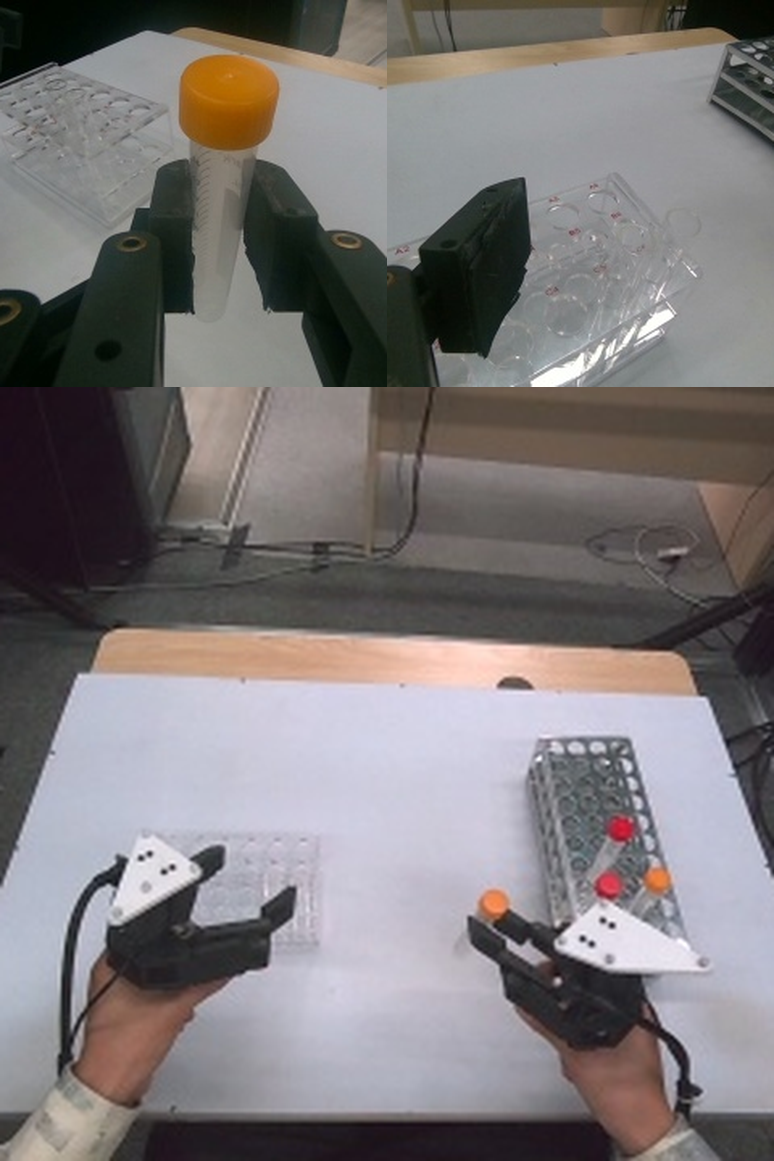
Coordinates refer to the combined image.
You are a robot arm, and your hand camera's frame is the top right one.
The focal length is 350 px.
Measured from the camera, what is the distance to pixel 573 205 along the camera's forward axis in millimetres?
189

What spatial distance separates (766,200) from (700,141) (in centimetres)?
9.4

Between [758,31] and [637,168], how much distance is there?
40.90 inches

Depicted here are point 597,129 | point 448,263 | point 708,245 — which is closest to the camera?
point 448,263

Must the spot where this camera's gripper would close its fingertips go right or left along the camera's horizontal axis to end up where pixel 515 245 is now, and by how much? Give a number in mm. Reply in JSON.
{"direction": "left", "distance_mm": 38}

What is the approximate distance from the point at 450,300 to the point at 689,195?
262 mm

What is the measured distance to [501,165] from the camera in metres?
0.309

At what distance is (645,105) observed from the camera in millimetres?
396

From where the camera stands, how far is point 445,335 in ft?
0.232

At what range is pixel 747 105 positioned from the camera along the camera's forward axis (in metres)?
0.381

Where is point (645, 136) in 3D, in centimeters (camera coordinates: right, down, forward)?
(6.8, -5.9, 35.5)

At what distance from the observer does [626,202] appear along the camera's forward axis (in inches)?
7.56

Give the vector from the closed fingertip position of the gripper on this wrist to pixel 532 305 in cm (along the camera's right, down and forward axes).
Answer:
(-4.3, 4.5, 4.0)

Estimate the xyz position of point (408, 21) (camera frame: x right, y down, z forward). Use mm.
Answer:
(-651, -659, 1421)

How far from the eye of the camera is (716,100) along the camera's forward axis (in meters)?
0.401

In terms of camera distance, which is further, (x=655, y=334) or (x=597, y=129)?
(x=597, y=129)

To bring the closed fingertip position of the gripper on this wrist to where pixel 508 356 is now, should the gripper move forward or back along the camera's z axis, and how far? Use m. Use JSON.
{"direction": "forward", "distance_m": 0.025}

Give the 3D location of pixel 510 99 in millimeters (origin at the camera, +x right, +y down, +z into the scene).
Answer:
(-72, -100, 381)

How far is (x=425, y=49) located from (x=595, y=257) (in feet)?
5.370

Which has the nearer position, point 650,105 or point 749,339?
point 749,339

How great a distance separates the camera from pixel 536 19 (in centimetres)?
218.9

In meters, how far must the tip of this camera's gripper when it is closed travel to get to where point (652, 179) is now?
0.206

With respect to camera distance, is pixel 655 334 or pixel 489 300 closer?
pixel 489 300

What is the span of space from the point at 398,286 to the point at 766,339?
22.6cm

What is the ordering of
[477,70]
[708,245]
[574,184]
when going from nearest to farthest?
[708,245] → [574,184] → [477,70]

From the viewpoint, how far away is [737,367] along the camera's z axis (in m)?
0.200

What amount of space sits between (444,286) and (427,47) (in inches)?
67.38
